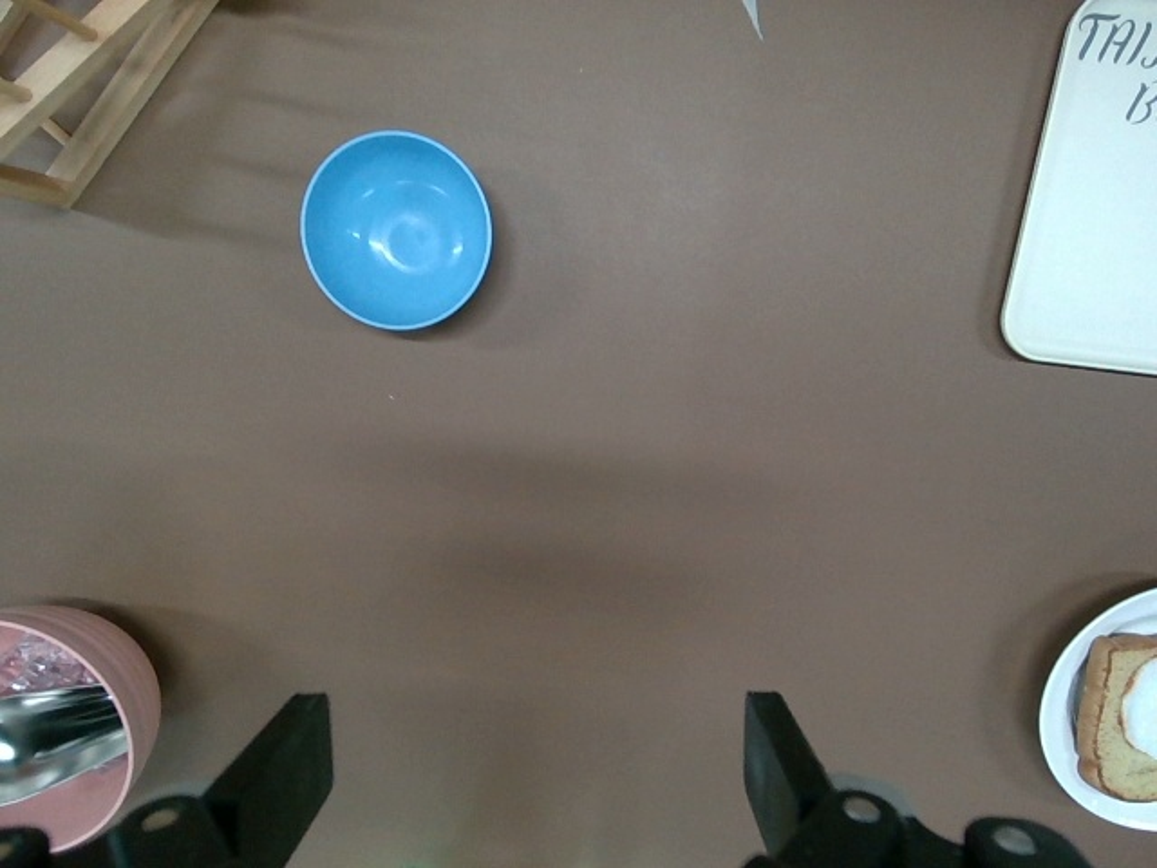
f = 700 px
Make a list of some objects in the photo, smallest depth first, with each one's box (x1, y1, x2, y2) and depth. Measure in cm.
wooden rack: [0, 0, 219, 208]; 50.6 cm
blue bowl: [300, 130, 492, 331]; 53.2 cm
white rectangular tray: [1002, 0, 1157, 374]; 53.6 cm
bread slice: [1076, 635, 1157, 803]; 57.2 cm
white plate: [1039, 590, 1157, 832]; 57.5 cm
pink cup: [0, 606, 161, 852]; 57.6 cm
silver metal utensil: [0, 685, 128, 807]; 57.8 cm

